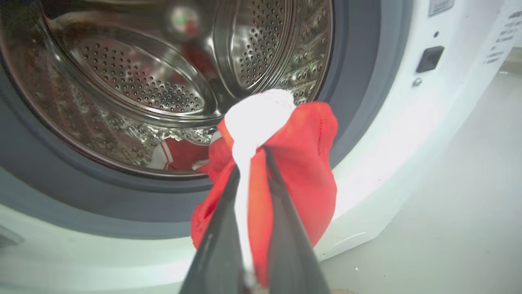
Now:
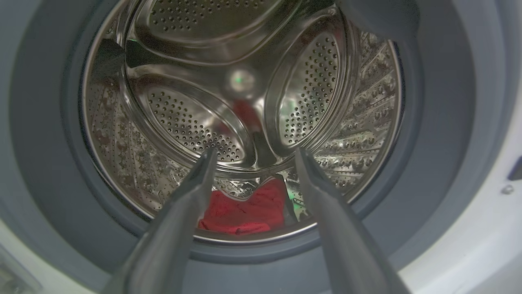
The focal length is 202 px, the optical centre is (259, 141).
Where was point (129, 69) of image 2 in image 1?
[49, 21]
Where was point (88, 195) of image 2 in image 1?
[43, 146]
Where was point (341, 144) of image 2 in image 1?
[294, 77]
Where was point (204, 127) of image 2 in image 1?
[154, 78]
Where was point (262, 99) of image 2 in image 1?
[210, 38]
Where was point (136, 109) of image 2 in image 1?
[72, 67]
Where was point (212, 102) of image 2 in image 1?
[157, 49]
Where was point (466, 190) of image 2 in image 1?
[384, 84]
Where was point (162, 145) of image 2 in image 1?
[113, 104]
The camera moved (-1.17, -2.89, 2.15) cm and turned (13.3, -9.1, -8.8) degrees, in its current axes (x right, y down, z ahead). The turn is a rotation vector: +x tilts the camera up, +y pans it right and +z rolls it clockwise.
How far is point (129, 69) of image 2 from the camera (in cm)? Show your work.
Match in image 1: (49, 21)
Lens distortion: too large to triangulate
Estimated depth ~ 44.8 cm
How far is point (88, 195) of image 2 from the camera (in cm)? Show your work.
Match in image 1: (43, 146)
Lens distortion: too large to triangulate
Estimated depth ~ 17.5 cm
